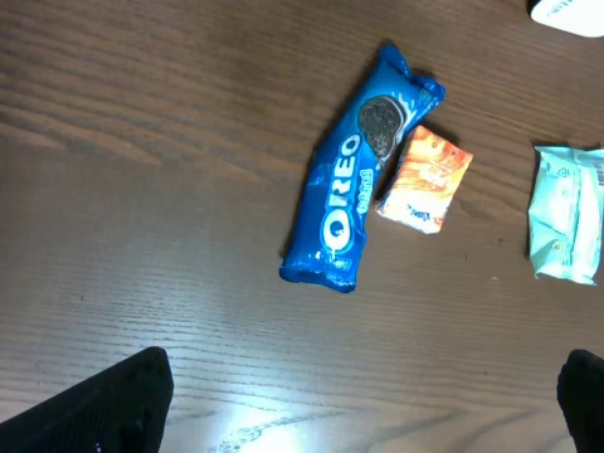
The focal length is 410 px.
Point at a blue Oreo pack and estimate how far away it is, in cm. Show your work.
Position in the image: (398, 98)
Edge pixels: (306, 282), (407, 67)
Apparent size = √((407 − 306)² + (282 − 67)²) = 238 px
Physical size ≈ 18.4 cm
Distance = focal length × physical size / apparent size = 410 × 18.4 / 238 = 31.7 cm
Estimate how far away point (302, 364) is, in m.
0.333
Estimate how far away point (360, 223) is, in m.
0.304
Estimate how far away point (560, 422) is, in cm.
41.4
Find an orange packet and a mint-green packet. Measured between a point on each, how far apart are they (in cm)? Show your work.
Orange packet: at (433, 162), depth ≈ 31.4 cm
Mint-green packet: at (568, 203), depth ≈ 35.9 cm
Offset in the image plane ≈ 13.0 cm
Depth offset = 35.9 − 31.4 = 4.5 cm
Total distance = √(offset in the image plane² + depth offset²) = √(13.0² + 4.5²) = 13.8 cm
